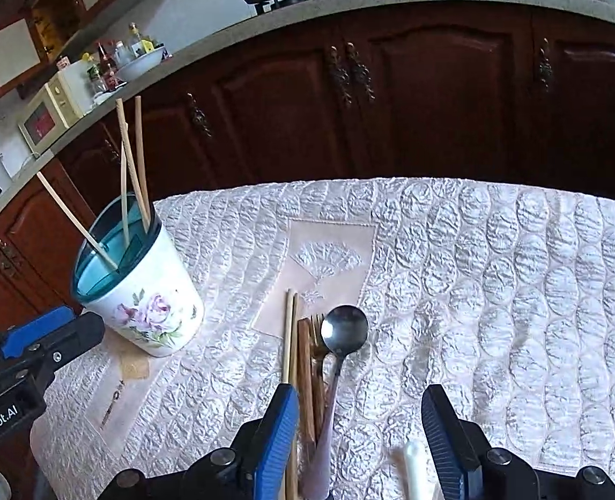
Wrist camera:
Of the small trinket at (113, 403) and the quilted table cover at (538, 304), nearest the camera position is the quilted table cover.
Between the spot at (251, 380) and the spot at (405, 463), the one that lies farther from the camera is the spot at (251, 380).
Along the camera's viewing axis, the metal spoon at (345, 329) is 26.5cm out.
The distance between the lens and the spot at (605, 282) is 19.6cm.
The range from the camera to the white flowered utensil holder at (147, 304) is 28.1cm.
